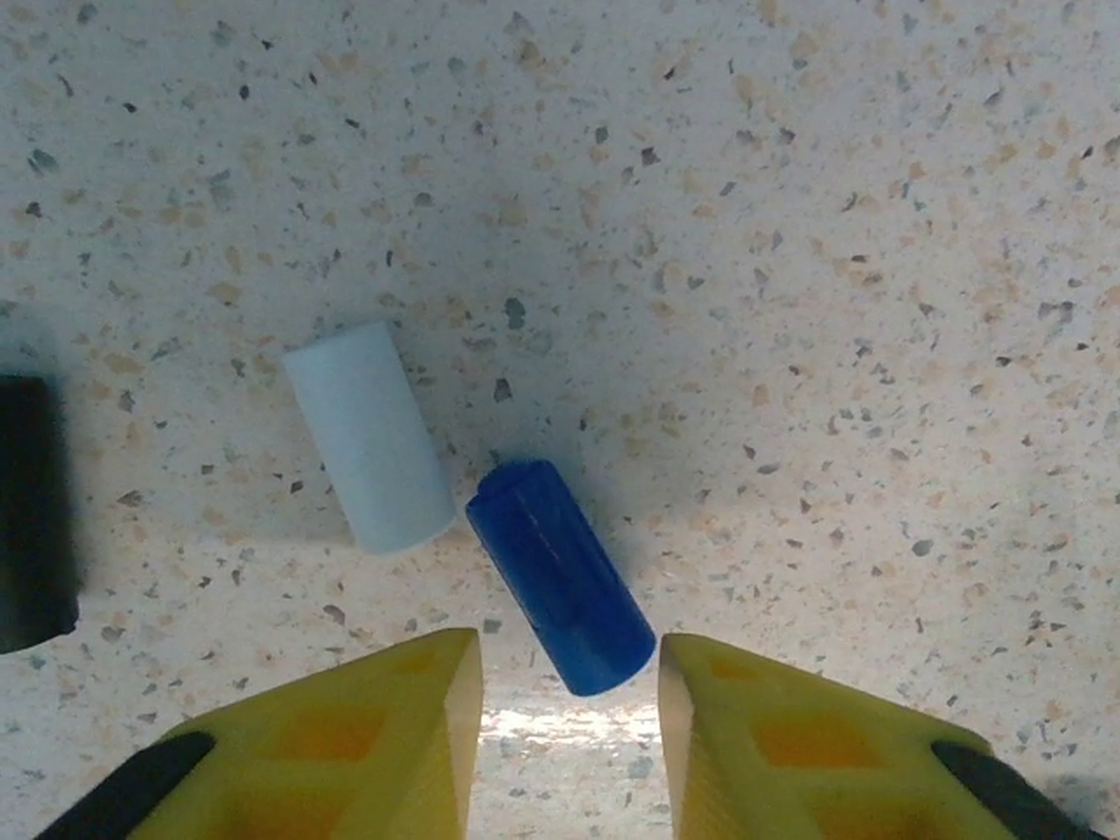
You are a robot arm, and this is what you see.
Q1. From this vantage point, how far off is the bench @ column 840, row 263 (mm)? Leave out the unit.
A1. 104

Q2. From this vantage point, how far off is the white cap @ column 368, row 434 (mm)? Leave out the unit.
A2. 94

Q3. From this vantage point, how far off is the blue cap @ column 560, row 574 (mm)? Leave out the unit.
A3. 99

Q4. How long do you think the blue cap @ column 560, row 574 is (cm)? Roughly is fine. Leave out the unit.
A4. 4

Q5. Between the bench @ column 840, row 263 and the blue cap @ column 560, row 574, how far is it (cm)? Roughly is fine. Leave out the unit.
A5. 6

